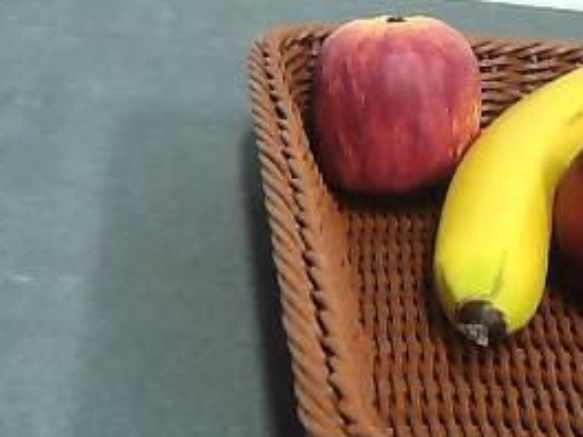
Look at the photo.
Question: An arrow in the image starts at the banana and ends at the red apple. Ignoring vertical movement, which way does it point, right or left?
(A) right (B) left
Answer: B

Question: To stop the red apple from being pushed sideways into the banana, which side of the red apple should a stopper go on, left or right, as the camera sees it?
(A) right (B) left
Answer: A

